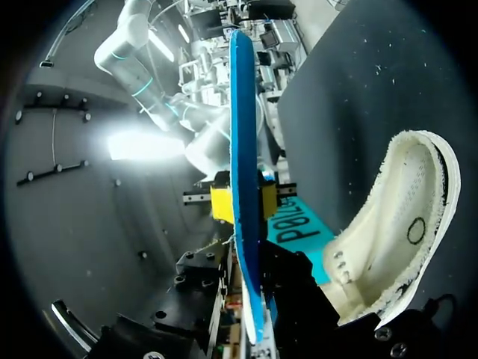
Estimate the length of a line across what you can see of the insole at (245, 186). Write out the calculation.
Physical size ≈ 1.2 cm
Edge pixels: (231, 187), (258, 186)
Size in pixels = √((258 - 231)² + (187 - 186)²) = 27 px
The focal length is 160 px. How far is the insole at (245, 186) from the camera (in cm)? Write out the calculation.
Distance = focal length × physical size / size in pixels = 160 × 1.2 / 27 = 7.1 cm
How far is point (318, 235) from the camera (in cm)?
32.0
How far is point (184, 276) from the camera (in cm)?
7.4
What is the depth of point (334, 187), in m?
0.281
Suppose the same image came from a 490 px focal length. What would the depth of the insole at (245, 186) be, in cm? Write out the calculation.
Distance = focal length × physical size / size in pixels = 490 × 1.2 / 27 = 21.8 cm
